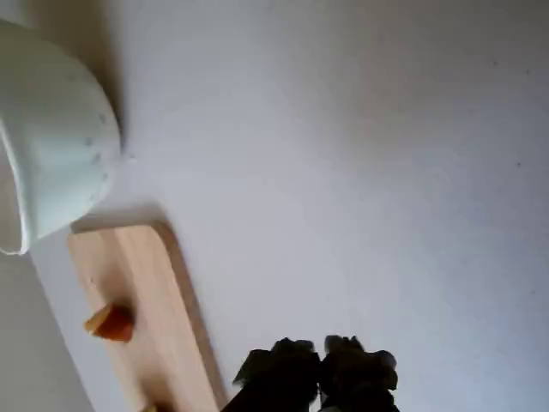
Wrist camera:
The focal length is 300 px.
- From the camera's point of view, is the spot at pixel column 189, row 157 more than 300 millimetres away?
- no
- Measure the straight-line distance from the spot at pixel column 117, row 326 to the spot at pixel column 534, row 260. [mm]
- 224 millimetres
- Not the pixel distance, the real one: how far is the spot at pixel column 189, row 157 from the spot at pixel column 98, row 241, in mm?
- 114 millimetres
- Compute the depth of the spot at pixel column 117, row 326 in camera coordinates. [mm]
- 211 millimetres
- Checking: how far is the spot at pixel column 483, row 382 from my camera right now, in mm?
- 95 millimetres
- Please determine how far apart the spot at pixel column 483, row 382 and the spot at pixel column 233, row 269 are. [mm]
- 103 millimetres
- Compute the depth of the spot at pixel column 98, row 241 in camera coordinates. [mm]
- 212 millimetres
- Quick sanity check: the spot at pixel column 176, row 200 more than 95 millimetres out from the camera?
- yes
